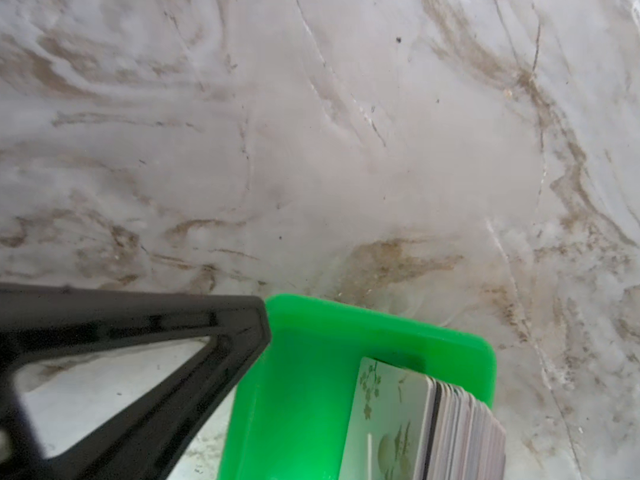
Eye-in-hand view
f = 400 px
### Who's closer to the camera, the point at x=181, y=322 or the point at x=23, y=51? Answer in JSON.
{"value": "point at x=181, y=322"}

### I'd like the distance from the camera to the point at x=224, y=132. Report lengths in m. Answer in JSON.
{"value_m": 0.194}

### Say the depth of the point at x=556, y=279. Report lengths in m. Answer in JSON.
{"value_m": 0.197}

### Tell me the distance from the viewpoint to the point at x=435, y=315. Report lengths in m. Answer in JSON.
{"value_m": 0.187}

